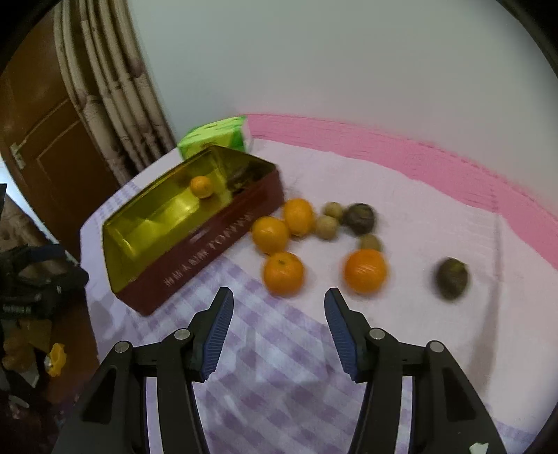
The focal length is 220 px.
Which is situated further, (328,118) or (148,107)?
(148,107)

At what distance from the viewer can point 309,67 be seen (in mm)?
361

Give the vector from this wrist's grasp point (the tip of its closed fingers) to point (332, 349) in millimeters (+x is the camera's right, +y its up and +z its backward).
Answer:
(43, -53, -21)

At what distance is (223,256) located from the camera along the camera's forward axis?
0.761 ft

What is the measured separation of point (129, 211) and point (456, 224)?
0.466 metres

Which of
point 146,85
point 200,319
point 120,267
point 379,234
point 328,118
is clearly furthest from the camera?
point 146,85

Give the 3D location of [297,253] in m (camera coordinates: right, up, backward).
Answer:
(0.020, -0.017, -0.219)

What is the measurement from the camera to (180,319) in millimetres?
190

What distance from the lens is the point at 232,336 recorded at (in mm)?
171

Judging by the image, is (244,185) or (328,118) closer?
(244,185)

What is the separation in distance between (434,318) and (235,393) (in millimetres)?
182

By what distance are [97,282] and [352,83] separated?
0.587m

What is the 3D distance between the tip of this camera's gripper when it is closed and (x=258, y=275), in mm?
82

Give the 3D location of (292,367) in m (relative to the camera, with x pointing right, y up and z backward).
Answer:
(0.012, -0.102, -0.146)

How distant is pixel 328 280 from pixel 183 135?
1.116 metres

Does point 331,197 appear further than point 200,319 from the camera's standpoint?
Yes

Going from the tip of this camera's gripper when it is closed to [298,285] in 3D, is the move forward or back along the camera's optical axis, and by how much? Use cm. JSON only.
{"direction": "forward", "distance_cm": 4.8}

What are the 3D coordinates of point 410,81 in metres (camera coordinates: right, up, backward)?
(0.237, 0.277, -0.252)

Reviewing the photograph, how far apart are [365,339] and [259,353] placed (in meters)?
0.113

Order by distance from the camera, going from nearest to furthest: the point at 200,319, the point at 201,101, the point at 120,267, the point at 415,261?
the point at 200,319 < the point at 415,261 < the point at 120,267 < the point at 201,101

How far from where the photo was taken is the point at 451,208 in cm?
21.7

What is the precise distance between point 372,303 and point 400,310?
0.028m

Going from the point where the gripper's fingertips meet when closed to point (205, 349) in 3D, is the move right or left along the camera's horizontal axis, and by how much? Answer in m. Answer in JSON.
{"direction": "left", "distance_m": 0.028}

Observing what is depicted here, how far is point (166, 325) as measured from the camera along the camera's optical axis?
187 millimetres

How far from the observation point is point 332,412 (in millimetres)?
116

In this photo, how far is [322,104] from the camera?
41.8 centimetres

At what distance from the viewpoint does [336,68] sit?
329 mm
